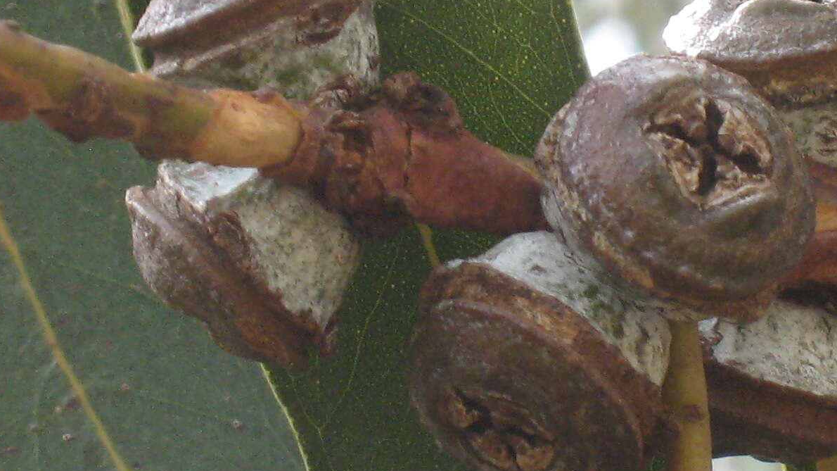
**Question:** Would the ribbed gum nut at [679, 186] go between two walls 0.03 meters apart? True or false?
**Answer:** True.

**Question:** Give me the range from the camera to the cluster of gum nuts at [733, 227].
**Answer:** Approximately 16.0 centimeters.

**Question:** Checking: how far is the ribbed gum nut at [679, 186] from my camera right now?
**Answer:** Approximately 16.0 centimeters.

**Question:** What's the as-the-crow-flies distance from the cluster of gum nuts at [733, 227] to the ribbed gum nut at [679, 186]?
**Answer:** Approximately 0.4 centimeters.

